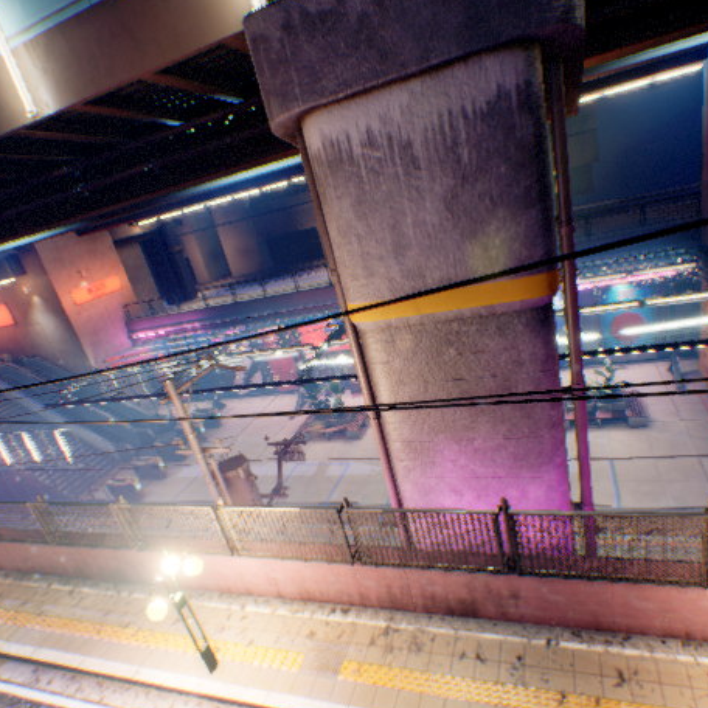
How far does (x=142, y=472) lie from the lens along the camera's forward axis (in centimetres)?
2875

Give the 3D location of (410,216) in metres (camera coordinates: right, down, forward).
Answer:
(0.82, -1.95, 7.36)

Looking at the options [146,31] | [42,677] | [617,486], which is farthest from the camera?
[617,486]

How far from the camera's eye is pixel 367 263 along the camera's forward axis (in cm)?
784

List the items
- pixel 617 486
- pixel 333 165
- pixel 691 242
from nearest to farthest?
pixel 333 165
pixel 617 486
pixel 691 242

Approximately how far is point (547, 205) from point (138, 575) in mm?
10677

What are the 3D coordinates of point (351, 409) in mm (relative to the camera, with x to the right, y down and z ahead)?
(-29, 751, 6520)

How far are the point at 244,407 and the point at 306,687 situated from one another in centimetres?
2941

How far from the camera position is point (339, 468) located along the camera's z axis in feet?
81.6

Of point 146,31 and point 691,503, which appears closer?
point 146,31

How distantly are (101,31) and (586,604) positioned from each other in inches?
466

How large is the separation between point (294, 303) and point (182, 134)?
2121cm

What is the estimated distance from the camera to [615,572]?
260 inches

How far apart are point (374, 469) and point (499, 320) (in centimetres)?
1754

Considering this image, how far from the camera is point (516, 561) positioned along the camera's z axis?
7.05m

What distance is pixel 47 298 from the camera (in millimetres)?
34683

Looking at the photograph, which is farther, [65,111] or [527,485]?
[65,111]

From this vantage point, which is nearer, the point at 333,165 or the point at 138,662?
the point at 333,165

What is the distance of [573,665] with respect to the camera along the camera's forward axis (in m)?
6.75

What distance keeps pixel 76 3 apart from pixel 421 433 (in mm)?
9146

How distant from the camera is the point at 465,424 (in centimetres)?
841

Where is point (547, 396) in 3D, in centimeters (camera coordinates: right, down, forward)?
(305, 70, 780)

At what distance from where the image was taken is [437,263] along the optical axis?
7.49 m
